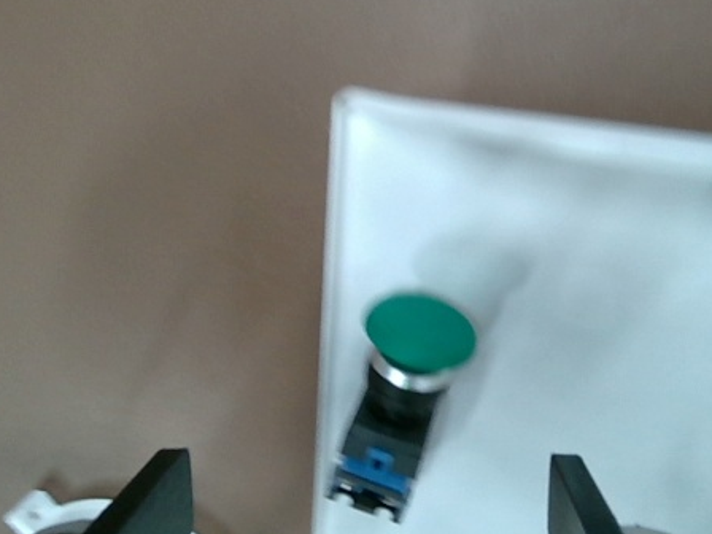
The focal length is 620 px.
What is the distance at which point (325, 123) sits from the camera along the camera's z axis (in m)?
0.29

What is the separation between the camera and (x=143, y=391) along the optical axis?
38.4cm

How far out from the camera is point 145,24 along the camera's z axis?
29.9 centimetres

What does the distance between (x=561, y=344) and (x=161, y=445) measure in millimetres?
258

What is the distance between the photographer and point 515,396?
28.4 centimetres

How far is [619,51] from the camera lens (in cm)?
25.0

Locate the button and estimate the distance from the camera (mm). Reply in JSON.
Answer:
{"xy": [407, 388], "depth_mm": 211}

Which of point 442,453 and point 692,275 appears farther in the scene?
point 442,453

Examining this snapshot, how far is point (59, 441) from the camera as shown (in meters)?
0.42

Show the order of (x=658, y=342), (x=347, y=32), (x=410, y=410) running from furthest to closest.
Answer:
(x=347, y=32), (x=658, y=342), (x=410, y=410)

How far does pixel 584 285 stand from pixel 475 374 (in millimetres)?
67

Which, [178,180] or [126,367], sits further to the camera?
[126,367]

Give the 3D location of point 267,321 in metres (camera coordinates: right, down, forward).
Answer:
(-0.047, 0.030, 0.344)

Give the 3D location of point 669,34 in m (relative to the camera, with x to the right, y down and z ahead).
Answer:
(0.132, -0.098, 0.243)

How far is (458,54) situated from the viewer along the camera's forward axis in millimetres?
268

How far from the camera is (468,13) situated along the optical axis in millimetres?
260

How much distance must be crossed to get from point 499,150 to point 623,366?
11.1 centimetres

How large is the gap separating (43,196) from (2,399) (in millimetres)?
149
